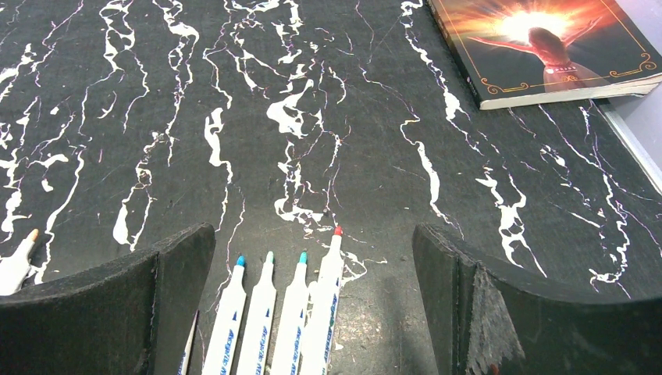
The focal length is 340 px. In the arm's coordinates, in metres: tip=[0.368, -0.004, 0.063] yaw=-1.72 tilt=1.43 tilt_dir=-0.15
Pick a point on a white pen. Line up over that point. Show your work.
White pen: pixel (15, 265)
Spot straight below the gripper: (316, 268)
Error right in the image ~ -0.169 m
Error up in the image ~ 0.003 m
Image right, in the arm's axes = (cos(yaw), sin(yaw)) = (cos(-1.72), sin(-1.72)) = (-0.149, -0.989)
Image up, in the arm's axes = (-sin(yaw), cos(yaw)) = (0.989, -0.149)
Move = error right * image right + error up * image up = -0.169 * (-0.149, -0.989) + 0.003 * (0.989, -0.149) = (0.028, 0.167) m
Goal = tip + move = (0.368, -0.004) + (0.028, 0.167) = (0.396, 0.163) m
Length of the move = sqrt(0.028**2 + 0.167**2) = 0.169 m
Lined up before moving (within 0.02 m)? 0.169 >= 0.02, so no
